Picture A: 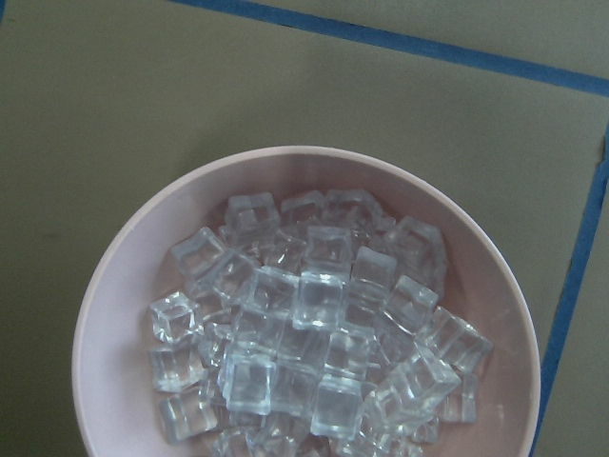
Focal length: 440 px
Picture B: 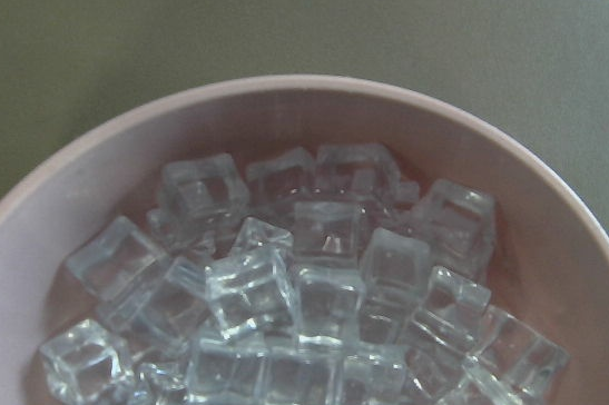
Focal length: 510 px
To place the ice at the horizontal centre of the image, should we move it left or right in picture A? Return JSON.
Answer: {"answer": "right"}
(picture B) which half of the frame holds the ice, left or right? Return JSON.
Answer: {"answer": "left"}
